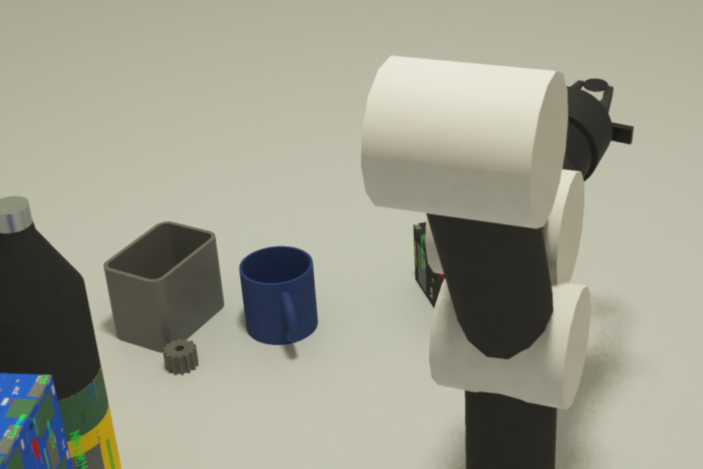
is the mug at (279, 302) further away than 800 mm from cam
yep
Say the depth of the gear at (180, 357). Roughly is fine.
1227 mm
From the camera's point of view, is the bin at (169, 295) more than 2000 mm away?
nope
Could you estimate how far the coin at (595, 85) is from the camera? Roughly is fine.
1105 mm
